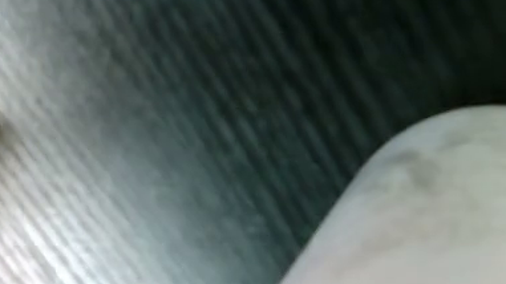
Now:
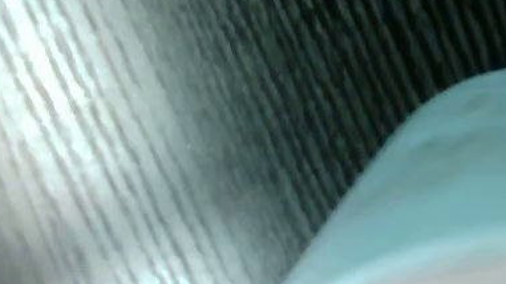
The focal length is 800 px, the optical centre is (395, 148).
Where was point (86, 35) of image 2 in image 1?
out of view
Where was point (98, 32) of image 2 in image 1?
out of view
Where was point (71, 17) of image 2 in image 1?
out of view
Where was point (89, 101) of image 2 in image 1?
out of view
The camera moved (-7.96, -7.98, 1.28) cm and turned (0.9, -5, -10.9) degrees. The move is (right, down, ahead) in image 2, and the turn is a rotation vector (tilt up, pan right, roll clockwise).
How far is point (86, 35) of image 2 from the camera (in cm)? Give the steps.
Match in image 1: out of view, so can't triangulate
Depth by eye: about 17.6 cm
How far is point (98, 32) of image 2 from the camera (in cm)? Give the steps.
Match in image 1: out of view, so can't triangulate
Depth by eye: about 17.5 cm
